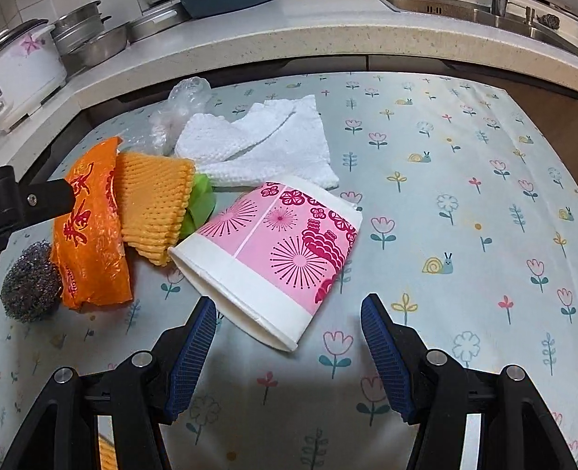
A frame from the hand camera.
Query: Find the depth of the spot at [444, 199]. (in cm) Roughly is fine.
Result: 18
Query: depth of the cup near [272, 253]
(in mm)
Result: 133
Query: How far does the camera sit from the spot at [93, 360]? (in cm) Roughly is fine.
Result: 15
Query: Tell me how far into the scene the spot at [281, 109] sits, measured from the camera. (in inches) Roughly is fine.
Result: 11
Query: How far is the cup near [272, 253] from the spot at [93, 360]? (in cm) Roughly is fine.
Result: 15
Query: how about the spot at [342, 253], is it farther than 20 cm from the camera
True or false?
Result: False
